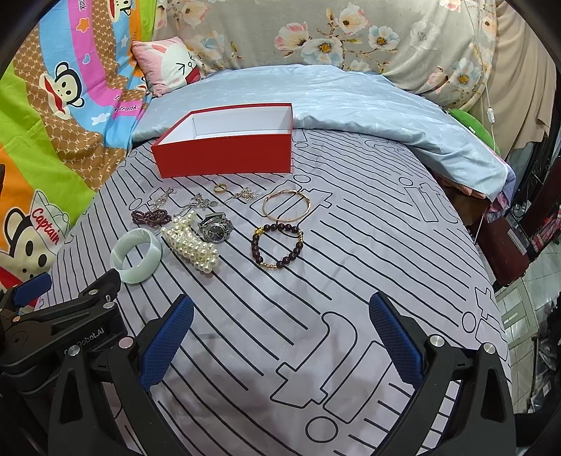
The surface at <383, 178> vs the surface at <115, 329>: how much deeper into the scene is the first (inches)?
9.3 in.
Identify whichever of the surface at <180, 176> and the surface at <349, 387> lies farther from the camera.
The surface at <180, 176>.
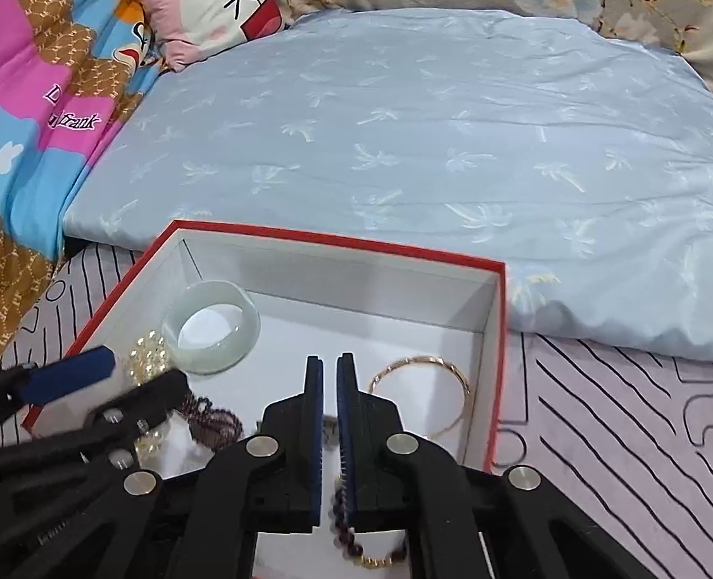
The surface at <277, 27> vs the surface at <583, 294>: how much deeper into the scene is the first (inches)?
22.8 in.
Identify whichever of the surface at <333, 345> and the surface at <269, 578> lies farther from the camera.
The surface at <333, 345>.
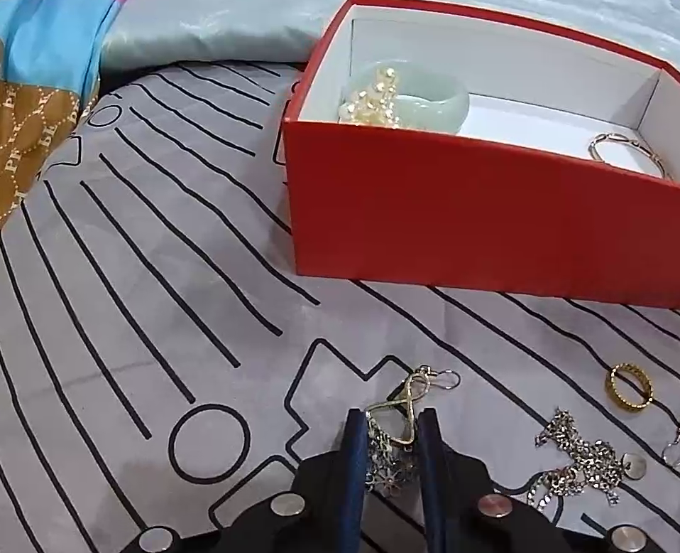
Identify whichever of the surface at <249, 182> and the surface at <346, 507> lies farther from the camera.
The surface at <249, 182>.
